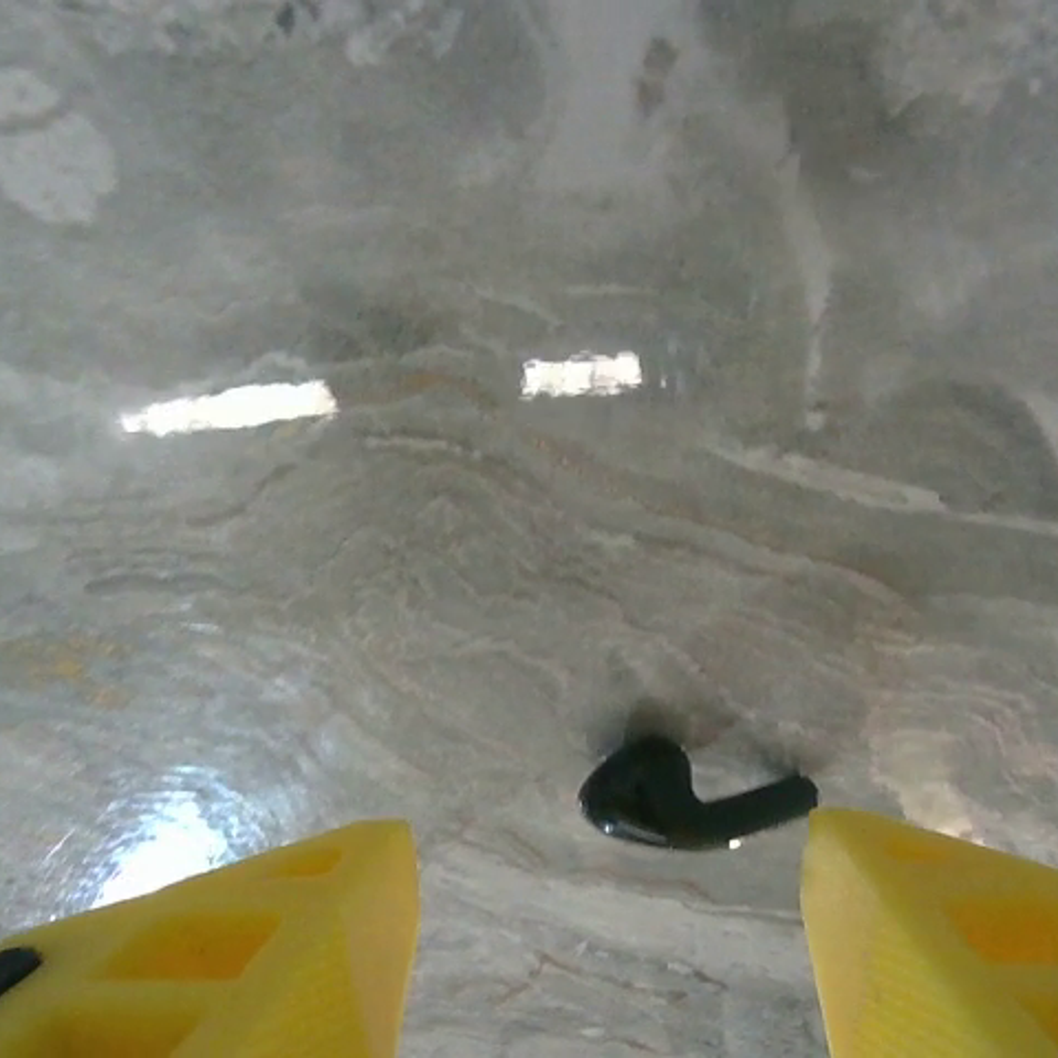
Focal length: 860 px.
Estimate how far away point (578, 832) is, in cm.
13.5
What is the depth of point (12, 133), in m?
0.067
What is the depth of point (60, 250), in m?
0.074
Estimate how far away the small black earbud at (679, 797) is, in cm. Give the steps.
Real size ≈ 2.7 cm
Edge pixels: (591, 772), (778, 826)
Size in the image = sqrt((778 - 591)^2 + (826 - 772)^2) = 195 px
Distance = focal length * real size / size in the image = 860 * 2.7 / 195 = 11.9 cm
